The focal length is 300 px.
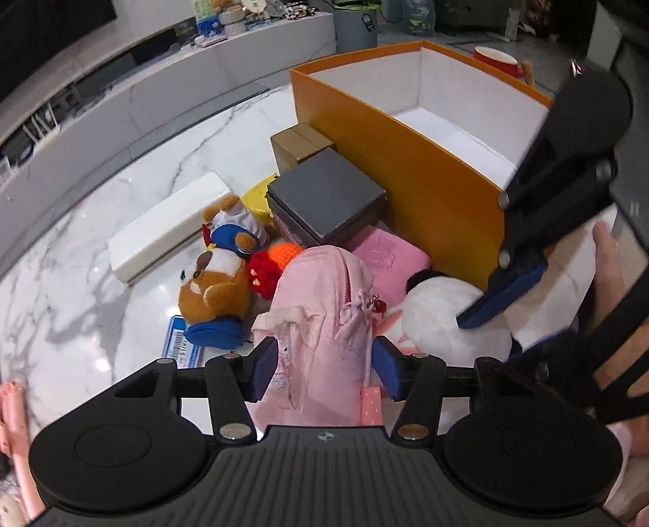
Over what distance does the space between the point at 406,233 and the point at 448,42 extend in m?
2.524

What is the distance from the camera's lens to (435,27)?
1.908m

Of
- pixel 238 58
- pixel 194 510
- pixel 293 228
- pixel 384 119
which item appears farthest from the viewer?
pixel 238 58

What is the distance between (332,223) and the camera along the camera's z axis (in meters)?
0.224

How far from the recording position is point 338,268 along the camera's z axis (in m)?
0.161

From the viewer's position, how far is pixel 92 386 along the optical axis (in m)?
0.215

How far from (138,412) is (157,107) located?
161.8 centimetres

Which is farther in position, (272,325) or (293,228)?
(293,228)

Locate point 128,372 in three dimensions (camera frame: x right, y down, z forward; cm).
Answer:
(-18.4, 9.2, 22.4)

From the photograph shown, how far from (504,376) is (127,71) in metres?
1.911

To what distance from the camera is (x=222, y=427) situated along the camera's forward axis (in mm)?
61

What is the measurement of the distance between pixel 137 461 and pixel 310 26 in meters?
1.943

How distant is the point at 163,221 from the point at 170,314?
0.324ft

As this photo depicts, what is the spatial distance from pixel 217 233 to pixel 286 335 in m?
0.132

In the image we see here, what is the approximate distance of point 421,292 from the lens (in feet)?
0.595

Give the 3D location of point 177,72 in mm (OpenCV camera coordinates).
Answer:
(-735, -982, 1106)

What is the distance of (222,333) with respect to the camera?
0.204 meters

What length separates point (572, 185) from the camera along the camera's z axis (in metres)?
0.082

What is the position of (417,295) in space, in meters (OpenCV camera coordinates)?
(0.055, 0.014, 0.182)

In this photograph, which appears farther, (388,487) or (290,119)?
(290,119)

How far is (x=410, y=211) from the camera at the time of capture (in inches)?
9.34

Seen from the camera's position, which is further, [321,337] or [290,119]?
[290,119]

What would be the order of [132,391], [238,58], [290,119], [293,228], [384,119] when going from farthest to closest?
[238,58], [290,119], [293,228], [384,119], [132,391]
